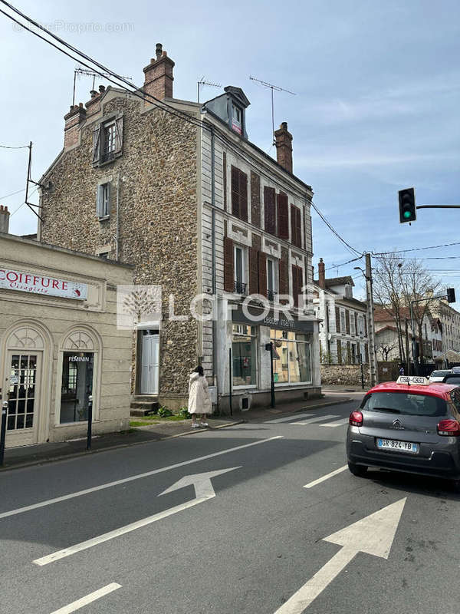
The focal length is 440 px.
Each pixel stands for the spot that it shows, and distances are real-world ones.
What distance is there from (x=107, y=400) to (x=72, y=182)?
45.3 ft

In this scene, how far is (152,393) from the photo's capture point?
1730cm

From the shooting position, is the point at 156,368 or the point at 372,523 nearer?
the point at 372,523

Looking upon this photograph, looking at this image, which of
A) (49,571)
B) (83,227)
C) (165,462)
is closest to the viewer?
(49,571)

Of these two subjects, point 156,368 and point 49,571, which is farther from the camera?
point 156,368

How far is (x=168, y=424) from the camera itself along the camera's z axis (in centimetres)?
1373

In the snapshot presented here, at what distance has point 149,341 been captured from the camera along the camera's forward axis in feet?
58.6

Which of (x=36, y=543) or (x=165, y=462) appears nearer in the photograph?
(x=36, y=543)

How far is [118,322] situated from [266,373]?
8982 millimetres

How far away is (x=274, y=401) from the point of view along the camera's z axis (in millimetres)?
18422

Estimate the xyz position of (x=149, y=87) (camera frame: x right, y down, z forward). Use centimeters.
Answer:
(-345, -933, 1856)

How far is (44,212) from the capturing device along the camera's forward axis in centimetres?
2250

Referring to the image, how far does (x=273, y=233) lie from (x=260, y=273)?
246cm

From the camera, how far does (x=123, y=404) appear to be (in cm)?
1197

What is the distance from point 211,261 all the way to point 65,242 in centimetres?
866

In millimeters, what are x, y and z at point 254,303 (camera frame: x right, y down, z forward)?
(1044, -149, 18828)

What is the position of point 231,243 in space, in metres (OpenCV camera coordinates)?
(0.05, -2.61, 17.95)

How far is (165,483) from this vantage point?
6.60m

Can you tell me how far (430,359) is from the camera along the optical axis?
6197 cm

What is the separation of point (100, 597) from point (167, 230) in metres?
15.2

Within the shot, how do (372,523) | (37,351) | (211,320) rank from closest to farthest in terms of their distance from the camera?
(372,523) → (37,351) → (211,320)

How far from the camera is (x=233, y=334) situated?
1759cm

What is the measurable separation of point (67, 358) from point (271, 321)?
10842mm
